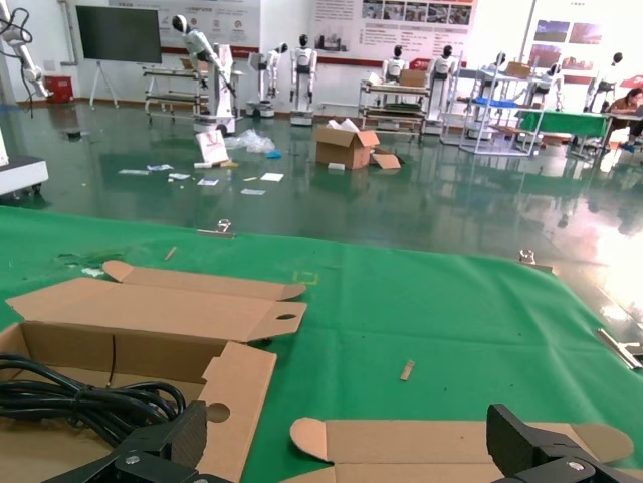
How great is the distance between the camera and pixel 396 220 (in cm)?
296.3

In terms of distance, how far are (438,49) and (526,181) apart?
2.56 meters

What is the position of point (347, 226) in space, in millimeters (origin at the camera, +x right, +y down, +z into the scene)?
(168, -123, 2824)

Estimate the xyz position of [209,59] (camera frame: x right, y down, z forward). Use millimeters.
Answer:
(-1324, -2135, 4536)

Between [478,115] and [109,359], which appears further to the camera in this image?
[478,115]

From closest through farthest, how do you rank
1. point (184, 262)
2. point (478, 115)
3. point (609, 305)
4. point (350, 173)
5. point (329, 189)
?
point (184, 262) → point (609, 305) → point (329, 189) → point (350, 173) → point (478, 115)

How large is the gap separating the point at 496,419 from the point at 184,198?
3.20 meters

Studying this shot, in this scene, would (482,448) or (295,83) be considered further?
(295,83)

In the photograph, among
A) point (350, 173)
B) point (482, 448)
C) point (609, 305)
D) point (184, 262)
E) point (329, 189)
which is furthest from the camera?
point (350, 173)

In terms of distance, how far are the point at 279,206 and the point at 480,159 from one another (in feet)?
9.31

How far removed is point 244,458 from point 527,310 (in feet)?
1.53

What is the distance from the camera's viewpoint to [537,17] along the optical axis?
5066 millimetres

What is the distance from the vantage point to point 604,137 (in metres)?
4.85

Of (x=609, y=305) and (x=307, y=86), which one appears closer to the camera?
(x=609, y=305)

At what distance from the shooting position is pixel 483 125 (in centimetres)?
502.1

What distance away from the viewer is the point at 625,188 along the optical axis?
405.3 cm

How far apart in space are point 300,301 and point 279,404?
192 millimetres

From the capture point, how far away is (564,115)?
15.350 ft

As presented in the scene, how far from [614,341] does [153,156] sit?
13.979 ft

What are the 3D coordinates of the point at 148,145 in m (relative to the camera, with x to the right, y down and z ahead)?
(-1.956, -1.100, 4.365)

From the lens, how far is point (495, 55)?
5.28 m

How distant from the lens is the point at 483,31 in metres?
5.23

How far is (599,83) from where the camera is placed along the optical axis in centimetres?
502.8
